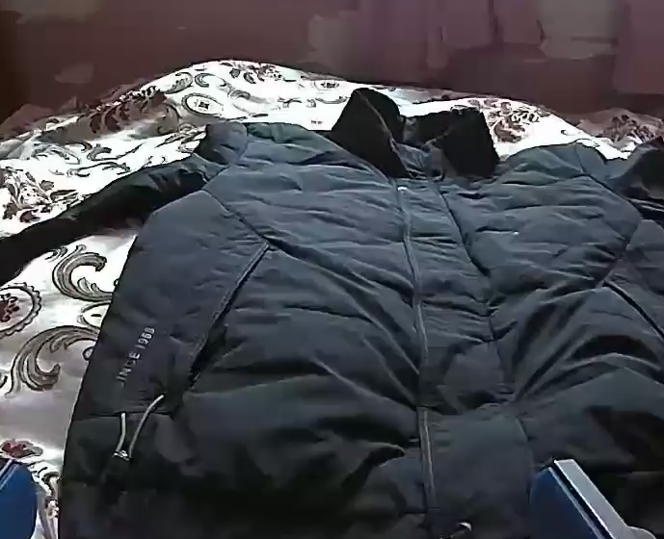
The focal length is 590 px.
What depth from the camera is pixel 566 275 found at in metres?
0.497

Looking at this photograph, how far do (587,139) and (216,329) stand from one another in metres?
0.750

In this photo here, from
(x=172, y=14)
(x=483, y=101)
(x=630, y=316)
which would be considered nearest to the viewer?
(x=630, y=316)

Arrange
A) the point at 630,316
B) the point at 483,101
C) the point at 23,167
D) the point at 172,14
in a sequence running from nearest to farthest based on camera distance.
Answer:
the point at 630,316, the point at 23,167, the point at 483,101, the point at 172,14

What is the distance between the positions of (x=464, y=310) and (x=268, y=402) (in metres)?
0.212

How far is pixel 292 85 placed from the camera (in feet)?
4.236

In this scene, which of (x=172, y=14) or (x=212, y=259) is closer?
(x=212, y=259)

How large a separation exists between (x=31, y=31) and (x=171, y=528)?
176.5cm

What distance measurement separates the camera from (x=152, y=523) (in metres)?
0.283

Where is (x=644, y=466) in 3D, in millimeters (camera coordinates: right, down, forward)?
(175, 107, 283)

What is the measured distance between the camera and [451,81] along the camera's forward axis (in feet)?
5.321

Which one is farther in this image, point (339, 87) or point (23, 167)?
point (339, 87)

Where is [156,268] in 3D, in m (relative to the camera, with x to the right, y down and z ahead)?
(-0.145, -0.002, 0.476)

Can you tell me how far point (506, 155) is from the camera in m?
0.870

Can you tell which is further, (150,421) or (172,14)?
(172,14)

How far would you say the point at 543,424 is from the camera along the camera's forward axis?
319 millimetres

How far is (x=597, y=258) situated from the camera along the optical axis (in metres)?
0.534

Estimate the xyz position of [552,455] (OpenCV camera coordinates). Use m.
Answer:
(0.121, 0.099, 0.294)

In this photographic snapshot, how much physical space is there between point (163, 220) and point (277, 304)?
18.3 centimetres

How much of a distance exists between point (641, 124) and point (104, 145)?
4.352 ft

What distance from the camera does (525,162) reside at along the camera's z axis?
78.4 cm

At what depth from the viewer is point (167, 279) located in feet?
1.517

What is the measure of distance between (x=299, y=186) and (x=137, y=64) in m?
1.211
